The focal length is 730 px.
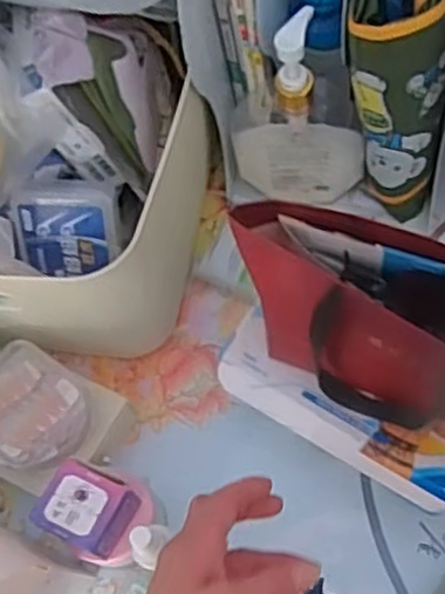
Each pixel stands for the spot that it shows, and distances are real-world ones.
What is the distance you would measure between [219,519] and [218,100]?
1.213ft

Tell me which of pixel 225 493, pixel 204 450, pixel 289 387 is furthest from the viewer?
pixel 204 450

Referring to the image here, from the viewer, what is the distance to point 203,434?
562mm

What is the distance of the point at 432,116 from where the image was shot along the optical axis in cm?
53.7

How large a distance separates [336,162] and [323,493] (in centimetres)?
26.4

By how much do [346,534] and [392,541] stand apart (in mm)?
35

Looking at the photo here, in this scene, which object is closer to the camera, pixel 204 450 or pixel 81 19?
pixel 81 19

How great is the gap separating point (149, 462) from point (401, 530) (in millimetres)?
197

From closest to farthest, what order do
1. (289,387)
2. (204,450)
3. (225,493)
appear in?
(225,493)
(289,387)
(204,450)

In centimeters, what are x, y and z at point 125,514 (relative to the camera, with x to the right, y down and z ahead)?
(-6.3, 14.1, 47.4)

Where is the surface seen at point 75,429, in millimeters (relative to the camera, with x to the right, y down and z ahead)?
(-100, 93, 519)

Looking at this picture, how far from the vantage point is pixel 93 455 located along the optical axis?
0.527 meters

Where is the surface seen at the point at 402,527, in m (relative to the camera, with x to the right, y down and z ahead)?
(0.130, 0.167, 0.506)

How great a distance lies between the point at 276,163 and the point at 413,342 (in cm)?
22.9

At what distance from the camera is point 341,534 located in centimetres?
51.2

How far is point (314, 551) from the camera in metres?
0.513

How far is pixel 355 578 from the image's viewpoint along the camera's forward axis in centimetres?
49.8

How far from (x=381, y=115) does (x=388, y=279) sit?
164 mm

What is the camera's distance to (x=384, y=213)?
0.619m

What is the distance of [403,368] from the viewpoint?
436mm

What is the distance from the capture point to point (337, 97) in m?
0.565

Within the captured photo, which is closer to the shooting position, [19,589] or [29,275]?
[19,589]

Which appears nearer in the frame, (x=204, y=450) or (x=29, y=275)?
(x=29, y=275)
